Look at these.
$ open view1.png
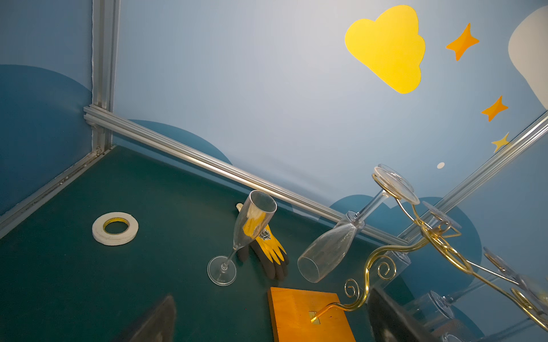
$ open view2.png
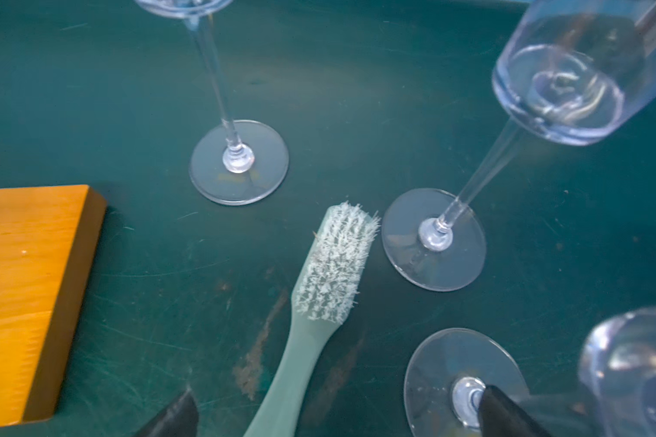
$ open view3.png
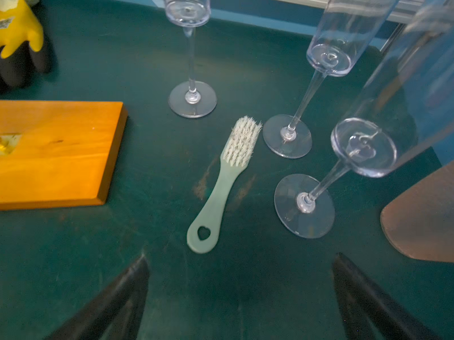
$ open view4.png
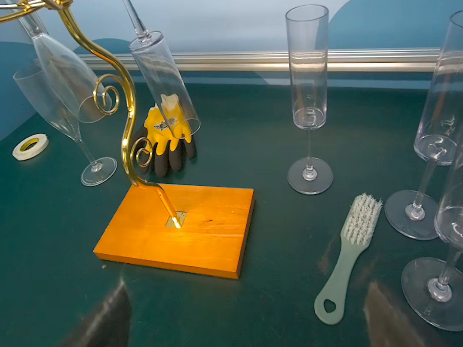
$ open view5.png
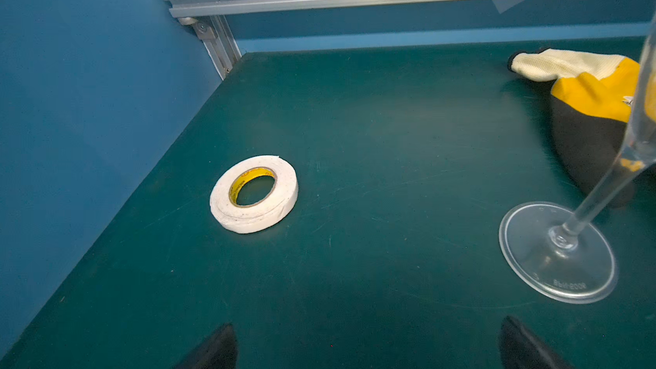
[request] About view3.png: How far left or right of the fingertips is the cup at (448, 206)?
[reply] 187 millimetres to the right
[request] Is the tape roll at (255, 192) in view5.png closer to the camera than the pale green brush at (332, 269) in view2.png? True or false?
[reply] false
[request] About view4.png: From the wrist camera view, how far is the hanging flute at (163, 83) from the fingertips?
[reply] 323 millimetres
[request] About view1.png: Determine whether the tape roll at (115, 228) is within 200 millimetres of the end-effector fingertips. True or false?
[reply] false
